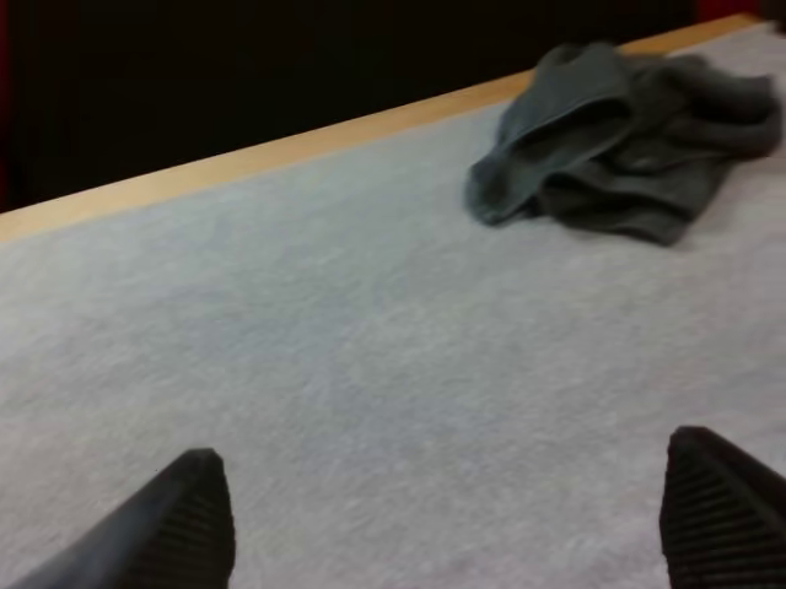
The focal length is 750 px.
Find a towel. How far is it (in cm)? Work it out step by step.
Location: (625, 135)
Edges: (497, 128), (760, 157)
Span in the image = sqrt((760 - 497)^2 + (157 - 128)^2) = 265 px
Physical span: about 21.7 cm
Distance from the camera = focal length * physical span / span in the image = 750 * 21.7 / 265 = 61.4 cm
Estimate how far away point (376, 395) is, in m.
0.46
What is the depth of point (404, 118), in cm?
72.1
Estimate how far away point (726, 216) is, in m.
0.56
